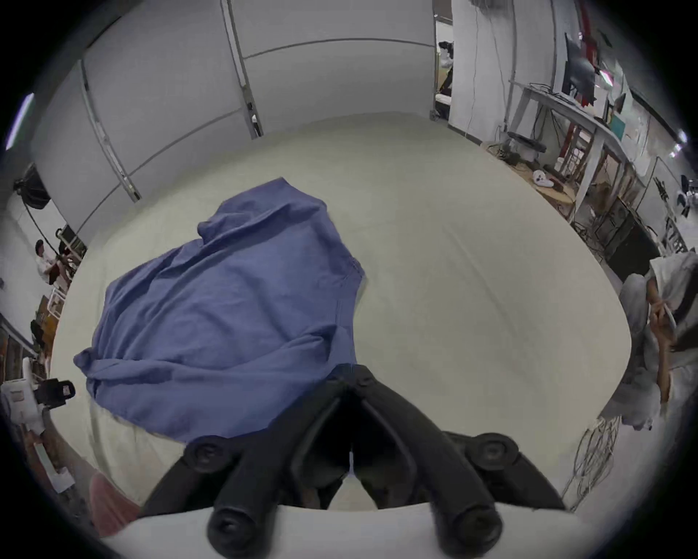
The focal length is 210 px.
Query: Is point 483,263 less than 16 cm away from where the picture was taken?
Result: nope
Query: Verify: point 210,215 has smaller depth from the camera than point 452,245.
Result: nope
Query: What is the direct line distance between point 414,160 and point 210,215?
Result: approx 47.3 cm
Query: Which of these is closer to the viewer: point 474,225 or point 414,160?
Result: Point 474,225 is closer.
